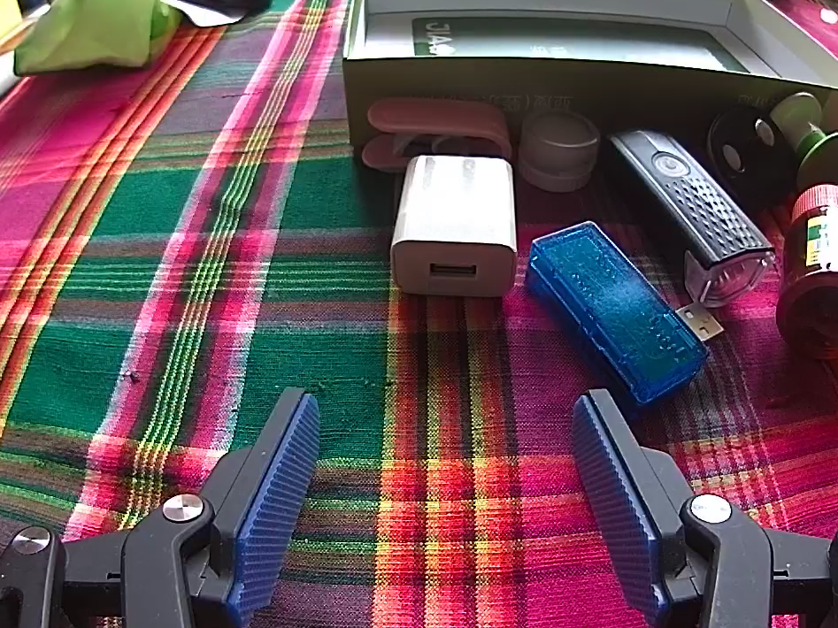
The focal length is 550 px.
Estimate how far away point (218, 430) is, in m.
0.12
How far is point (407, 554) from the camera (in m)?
0.10
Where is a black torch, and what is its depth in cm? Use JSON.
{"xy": [690, 205], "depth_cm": 14.7}
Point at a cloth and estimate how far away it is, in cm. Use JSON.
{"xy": [93, 280], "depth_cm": 15.4}
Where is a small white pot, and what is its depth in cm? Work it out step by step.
Position in the image: (559, 149)
Endpoints: (518, 146), (596, 157)
Apparent size = sqrt((596 - 518)**2 + (157 - 146)**2) = 79 px
Actual size ~ 2.7 cm
Depth = focal length * actual size / apparent size = 550 * 2.7 / 79 = 18.8 cm
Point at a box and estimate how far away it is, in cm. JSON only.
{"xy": [588, 81], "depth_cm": 18.2}
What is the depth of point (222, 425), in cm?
12.3
